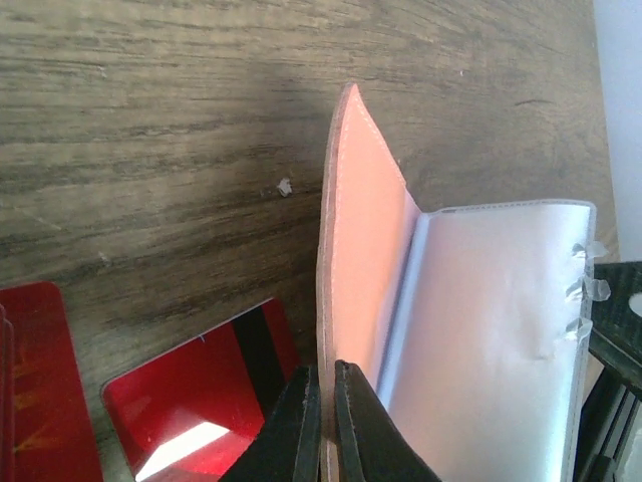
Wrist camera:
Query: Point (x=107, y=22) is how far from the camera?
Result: around 9.4 cm
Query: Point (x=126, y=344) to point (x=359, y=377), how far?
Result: around 5.6 cm
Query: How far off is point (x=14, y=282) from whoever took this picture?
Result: around 8.0 cm
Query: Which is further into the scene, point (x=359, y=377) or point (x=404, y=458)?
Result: point (x=359, y=377)
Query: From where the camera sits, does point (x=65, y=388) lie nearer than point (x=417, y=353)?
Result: yes
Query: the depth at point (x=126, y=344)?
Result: around 9.4 cm
